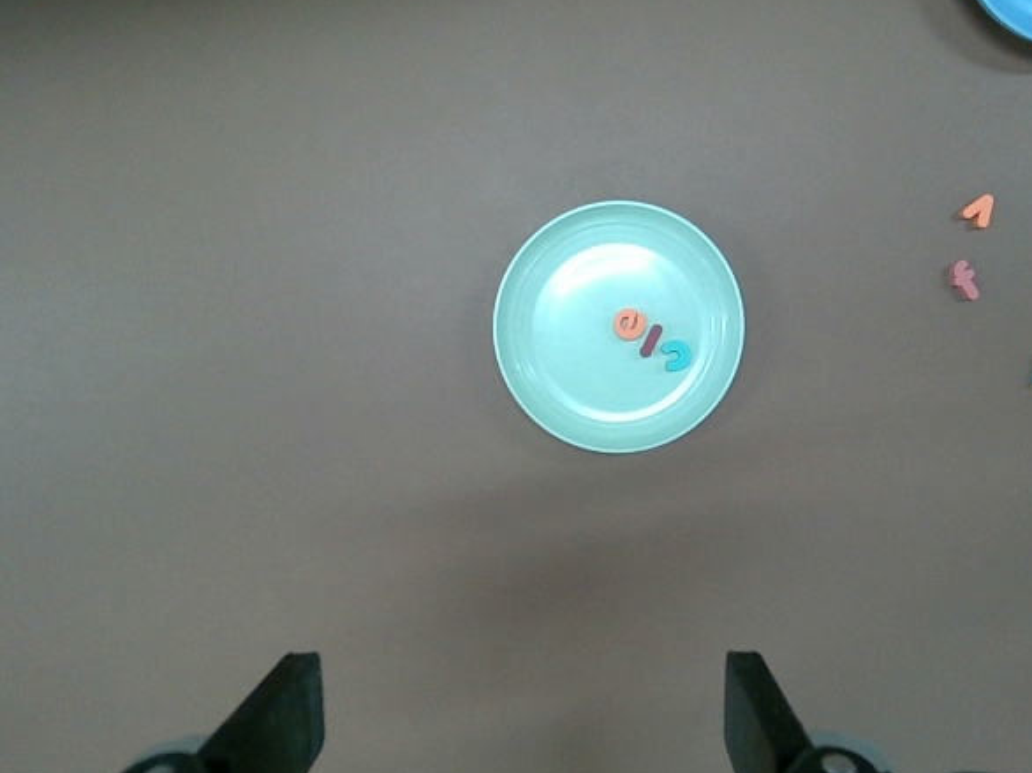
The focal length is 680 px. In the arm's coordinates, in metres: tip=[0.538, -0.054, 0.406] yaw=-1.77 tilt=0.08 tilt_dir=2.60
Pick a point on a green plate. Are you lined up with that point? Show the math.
Green plate: pixel (582, 375)
Spot straight below the gripper: (569, 407)
Offset right in the image ≈ 0.010 m
Offset up in the image ≈ 0.025 m
Image right, in the arm's axes = (cos(yaw), sin(yaw)) = (cos(-1.77), sin(-1.77)) = (-0.198, -0.980)
Image up, in the arm's axes = (-sin(yaw), cos(yaw)) = (0.980, -0.198)
Move = offset right × image right + offset up × image up = 0.010 × (-0.198, -0.980) + 0.025 × (0.980, -0.198) = (0.023, -0.015) m
Goal = tip + move = (0.538, -0.054) + (0.023, -0.015) = (0.561, -0.069) m
Distance to move = √(0.023² + (-0.015)²) = 0.027 m
Lined up (within 0.02 m)? 0.027 ≥ 0.02, so no
